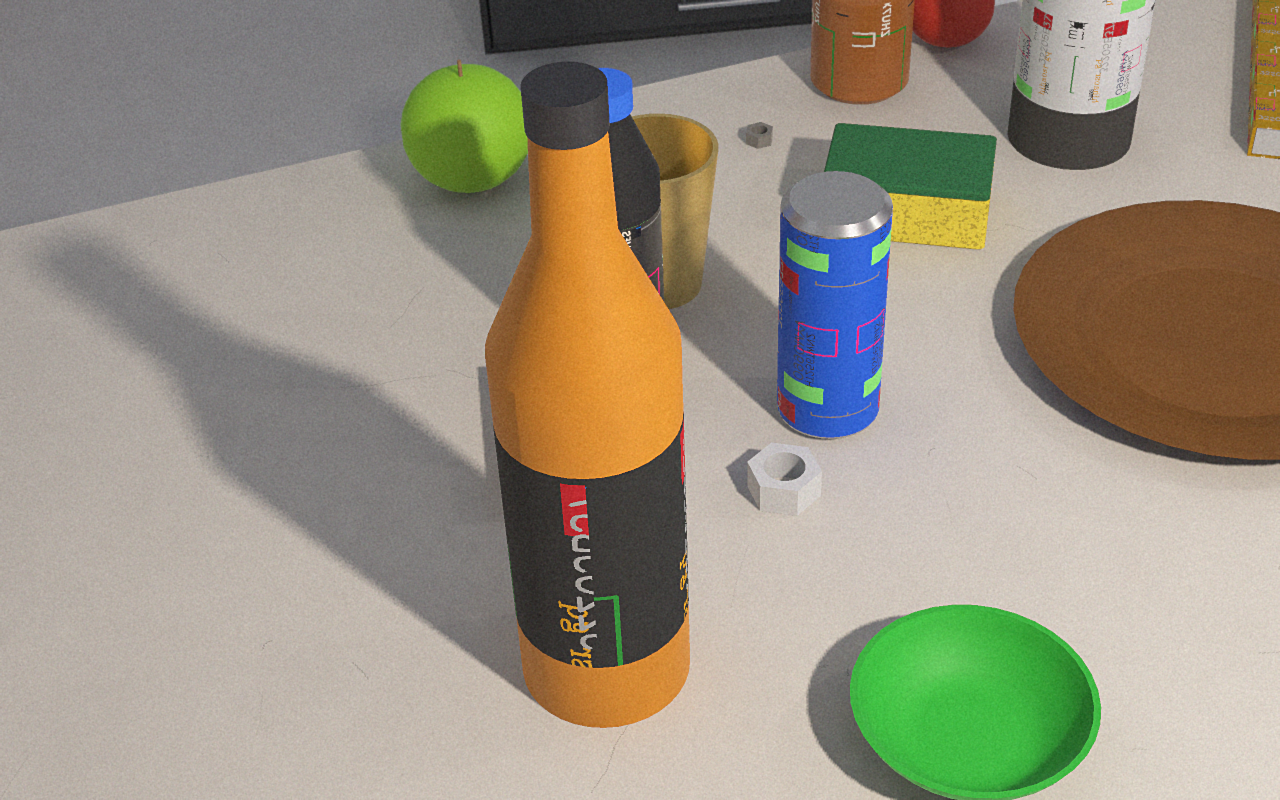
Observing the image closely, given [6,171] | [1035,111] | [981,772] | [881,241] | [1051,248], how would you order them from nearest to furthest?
[981,772], [881,241], [1051,248], [1035,111], [6,171]

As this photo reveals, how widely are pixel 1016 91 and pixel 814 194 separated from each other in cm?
29.9

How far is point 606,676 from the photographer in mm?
765

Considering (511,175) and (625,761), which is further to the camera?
(511,175)

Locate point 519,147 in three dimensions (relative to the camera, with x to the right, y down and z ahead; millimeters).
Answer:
(-72, -151, 1074)

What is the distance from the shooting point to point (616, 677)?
0.766 m

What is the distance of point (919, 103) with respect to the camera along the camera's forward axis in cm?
116.1

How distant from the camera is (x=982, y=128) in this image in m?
1.136

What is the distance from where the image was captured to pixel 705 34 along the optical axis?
3069mm

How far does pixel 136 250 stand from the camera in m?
1.070

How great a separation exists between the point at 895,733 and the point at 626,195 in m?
0.292

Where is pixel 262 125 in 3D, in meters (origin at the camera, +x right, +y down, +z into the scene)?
(-0.609, -0.442, 2.901)

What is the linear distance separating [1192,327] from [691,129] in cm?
29.2

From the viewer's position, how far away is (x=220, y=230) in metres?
1.082

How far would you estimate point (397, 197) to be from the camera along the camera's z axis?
1.102 meters

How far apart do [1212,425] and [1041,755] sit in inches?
9.18

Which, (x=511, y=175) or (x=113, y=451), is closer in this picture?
(x=113, y=451)
